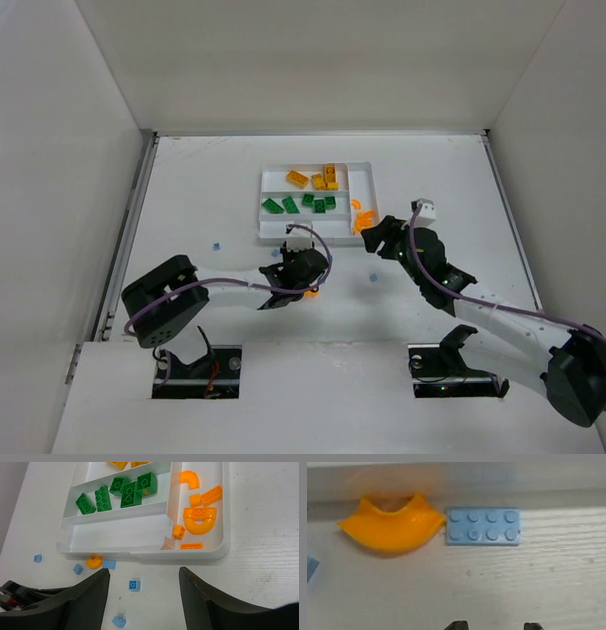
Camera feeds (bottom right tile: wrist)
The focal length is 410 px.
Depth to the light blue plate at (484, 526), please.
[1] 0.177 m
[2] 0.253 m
[1]
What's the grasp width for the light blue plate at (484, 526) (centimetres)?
1.7 cm.
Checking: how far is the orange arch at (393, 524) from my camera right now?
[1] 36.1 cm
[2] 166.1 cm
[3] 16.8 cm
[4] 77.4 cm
[3]
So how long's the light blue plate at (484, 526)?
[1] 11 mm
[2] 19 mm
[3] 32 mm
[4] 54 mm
[3]
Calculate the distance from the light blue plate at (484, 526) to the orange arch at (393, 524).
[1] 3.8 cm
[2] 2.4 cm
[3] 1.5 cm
[1]
